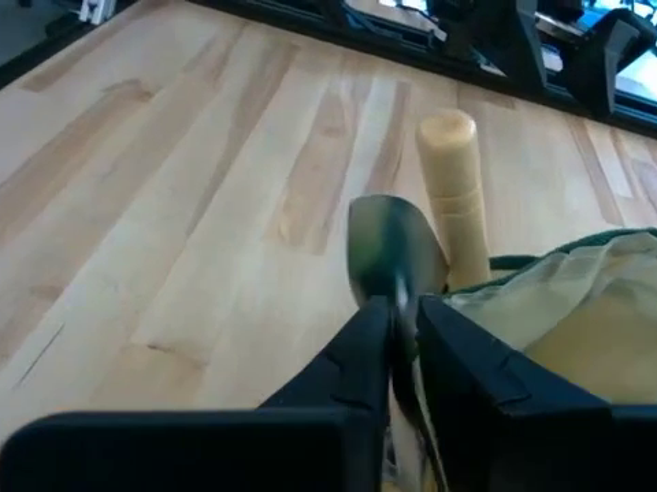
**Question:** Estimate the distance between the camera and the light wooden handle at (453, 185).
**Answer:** 12.4 centimeters

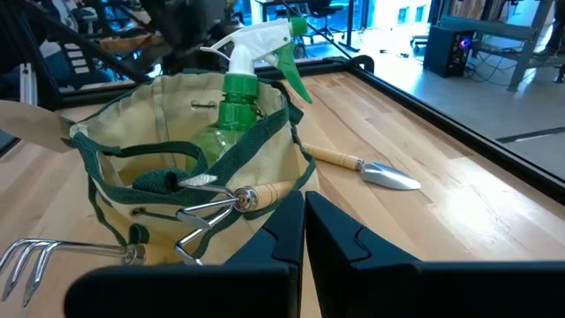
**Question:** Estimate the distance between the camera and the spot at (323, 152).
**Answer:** 41.6 centimeters

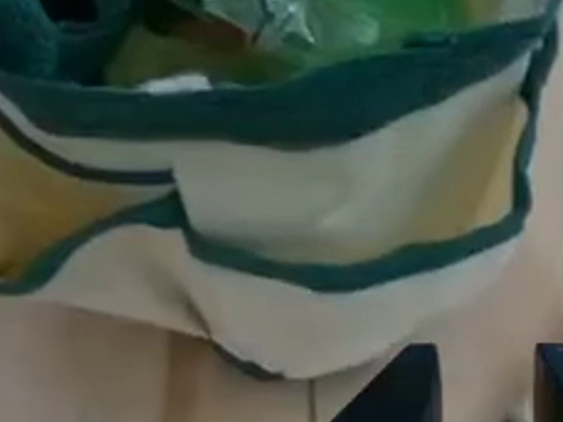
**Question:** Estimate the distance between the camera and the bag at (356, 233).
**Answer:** 16.5 centimeters

